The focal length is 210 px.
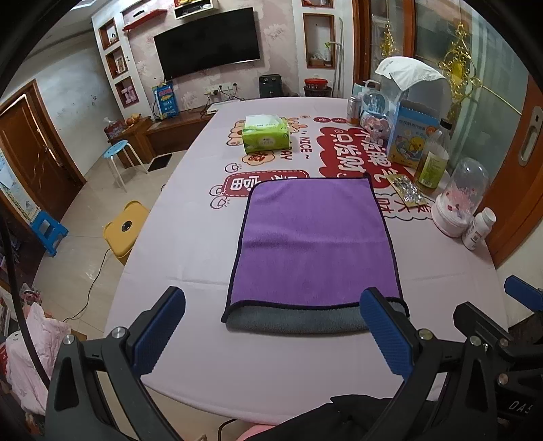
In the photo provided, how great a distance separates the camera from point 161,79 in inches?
67.18

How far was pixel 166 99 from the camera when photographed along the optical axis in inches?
73.87

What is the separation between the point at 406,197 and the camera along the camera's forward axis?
0.417 meters

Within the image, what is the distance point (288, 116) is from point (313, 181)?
1.383 ft

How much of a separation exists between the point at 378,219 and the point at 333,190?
122 mm

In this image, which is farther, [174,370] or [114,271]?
[114,271]

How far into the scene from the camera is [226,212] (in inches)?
17.73

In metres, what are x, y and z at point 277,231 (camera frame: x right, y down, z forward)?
(0.014, 0.003, 0.395)

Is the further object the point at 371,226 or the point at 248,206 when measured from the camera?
the point at 248,206

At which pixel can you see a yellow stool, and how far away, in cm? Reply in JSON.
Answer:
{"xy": [126, 227], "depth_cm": 88.9}

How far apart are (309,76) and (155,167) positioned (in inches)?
75.73

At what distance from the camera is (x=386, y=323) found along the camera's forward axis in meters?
0.078

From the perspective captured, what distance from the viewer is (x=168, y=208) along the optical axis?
48.4 cm

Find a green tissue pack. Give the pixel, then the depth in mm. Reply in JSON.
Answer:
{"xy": [266, 136], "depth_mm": 544}

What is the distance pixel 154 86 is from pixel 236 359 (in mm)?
2762

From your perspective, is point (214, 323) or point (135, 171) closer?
point (214, 323)

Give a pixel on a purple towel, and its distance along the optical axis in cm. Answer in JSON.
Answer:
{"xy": [314, 237], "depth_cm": 38.2}

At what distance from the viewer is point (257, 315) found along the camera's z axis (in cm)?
29.5

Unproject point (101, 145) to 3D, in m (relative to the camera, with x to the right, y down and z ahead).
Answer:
(-2.865, -1.435, 2.449)

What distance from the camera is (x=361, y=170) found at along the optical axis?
498 millimetres

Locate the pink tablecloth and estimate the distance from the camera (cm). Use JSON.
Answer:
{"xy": [190, 244], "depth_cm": 40.8}
